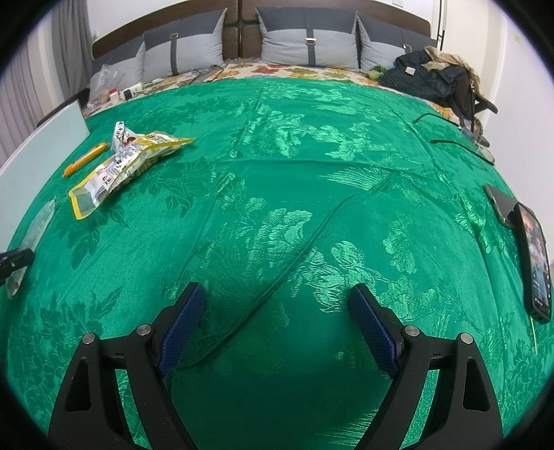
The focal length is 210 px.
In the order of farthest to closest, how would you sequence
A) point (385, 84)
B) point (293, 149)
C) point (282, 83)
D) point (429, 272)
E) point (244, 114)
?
1. point (385, 84)
2. point (282, 83)
3. point (244, 114)
4. point (293, 149)
5. point (429, 272)

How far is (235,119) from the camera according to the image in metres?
0.263

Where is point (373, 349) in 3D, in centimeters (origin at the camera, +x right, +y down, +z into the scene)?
(4.3, 5.2, 7.5)

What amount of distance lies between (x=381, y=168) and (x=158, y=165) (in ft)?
0.775

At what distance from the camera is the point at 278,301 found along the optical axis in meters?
0.117

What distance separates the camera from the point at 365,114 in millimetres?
283

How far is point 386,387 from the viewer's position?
0.264 ft

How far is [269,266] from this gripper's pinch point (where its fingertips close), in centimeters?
1.4

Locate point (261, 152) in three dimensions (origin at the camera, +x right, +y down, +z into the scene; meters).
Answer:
(-0.012, -0.077, 0.206)

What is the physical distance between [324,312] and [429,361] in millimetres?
69

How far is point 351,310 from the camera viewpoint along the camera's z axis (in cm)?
10.7

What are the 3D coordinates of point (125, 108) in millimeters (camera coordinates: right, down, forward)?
(-394, -322, 399)

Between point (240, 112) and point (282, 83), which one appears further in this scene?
point (282, 83)

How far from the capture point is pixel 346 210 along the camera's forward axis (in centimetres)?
15.7

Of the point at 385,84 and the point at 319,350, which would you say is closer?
the point at 319,350

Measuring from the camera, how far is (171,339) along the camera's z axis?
0.067 meters

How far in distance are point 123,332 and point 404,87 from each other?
1.214 meters

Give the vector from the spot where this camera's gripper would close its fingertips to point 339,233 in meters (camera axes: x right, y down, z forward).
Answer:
(0.045, -0.033, 0.015)

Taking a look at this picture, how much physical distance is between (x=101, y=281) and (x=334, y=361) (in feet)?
0.556

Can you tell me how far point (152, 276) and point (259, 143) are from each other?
0.168m

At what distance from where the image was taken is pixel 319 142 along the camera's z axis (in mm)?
220

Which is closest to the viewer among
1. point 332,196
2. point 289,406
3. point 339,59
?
point 289,406

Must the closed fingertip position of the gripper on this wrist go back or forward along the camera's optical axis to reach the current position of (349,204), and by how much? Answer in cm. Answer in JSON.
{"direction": "forward", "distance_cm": 3.2}

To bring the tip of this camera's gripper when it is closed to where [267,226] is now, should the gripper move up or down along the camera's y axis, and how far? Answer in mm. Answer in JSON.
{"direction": "up", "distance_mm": 38}

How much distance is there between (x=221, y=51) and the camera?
0.912 meters

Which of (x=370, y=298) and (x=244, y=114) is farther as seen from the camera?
(x=244, y=114)

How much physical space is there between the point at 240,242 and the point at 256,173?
7.2 centimetres
